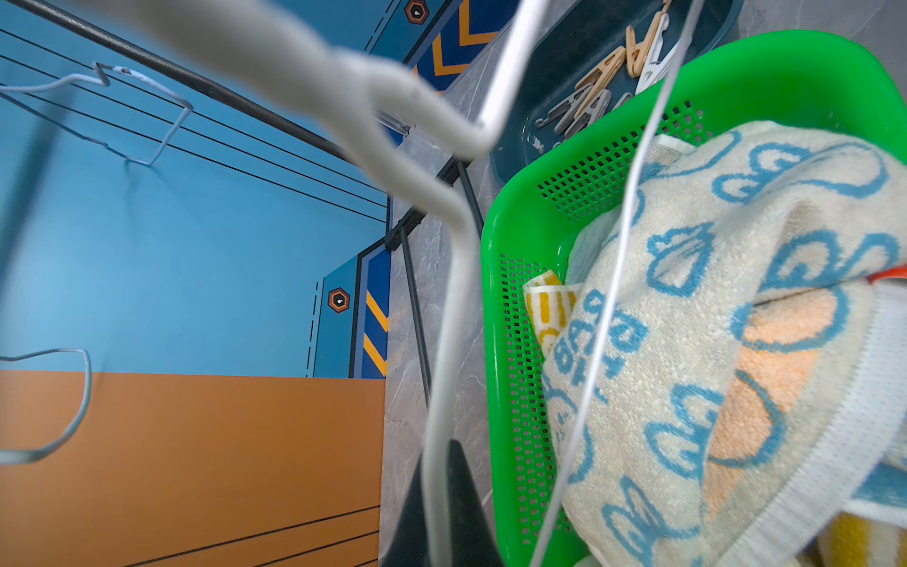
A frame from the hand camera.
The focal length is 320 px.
I need to point straight at the green basket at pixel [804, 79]. How much left/right, how much up/down in inches? Answer in a sentence. -> Move 8.1 in right and 4.0 in up to align with the green basket.
How far are the fingers' ends from the tan clothespin at pixel [606, 69] in inches? Answer in a sentence. -> I'd put it at 16.8 in.
Along the line the hand is pointing, how far ahead of the fingertips does the green basket lie in inches? Answer in a sentence. -> I'd say 5.8 in.
